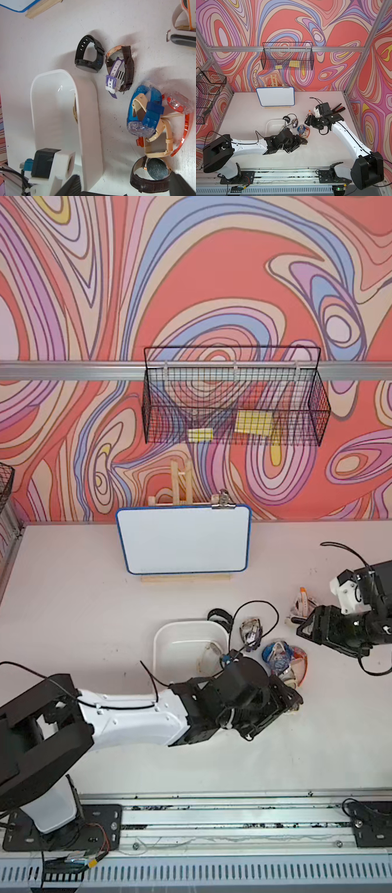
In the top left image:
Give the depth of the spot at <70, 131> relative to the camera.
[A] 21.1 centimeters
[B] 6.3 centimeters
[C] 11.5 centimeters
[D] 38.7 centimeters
[D] 38.7 centimeters
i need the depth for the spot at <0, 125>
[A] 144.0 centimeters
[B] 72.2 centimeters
[B] 72.2 centimeters
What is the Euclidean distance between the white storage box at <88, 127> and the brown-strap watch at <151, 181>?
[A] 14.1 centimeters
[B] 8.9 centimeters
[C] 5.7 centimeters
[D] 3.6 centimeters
[A] 14.1 centimeters
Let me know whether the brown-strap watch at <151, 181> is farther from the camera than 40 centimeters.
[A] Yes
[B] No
[B] No
